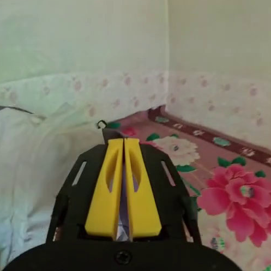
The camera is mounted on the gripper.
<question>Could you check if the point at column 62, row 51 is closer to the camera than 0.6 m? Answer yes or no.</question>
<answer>No</answer>
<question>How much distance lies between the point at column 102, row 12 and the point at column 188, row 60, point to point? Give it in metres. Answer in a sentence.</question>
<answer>The estimated distance from the point at column 188, row 60 to the point at column 102, row 12 is 1.20 m.</answer>
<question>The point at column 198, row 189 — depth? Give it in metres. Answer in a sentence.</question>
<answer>The distance from the camera to the point at column 198, row 189 is 0.93 m.</answer>
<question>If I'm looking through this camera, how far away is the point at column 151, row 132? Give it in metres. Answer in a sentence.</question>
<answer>The point at column 151, row 132 has a depth from the camera of 1.74 m.</answer>
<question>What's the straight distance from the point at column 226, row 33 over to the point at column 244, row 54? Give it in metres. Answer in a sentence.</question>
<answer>The segment joining the point at column 226, row 33 and the point at column 244, row 54 has a length of 0.30 m.</answer>
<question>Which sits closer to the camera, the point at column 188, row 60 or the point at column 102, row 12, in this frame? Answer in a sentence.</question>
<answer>Between the point at column 188, row 60 and the point at column 102, row 12, the lens is nearest to the point at column 102, row 12.</answer>
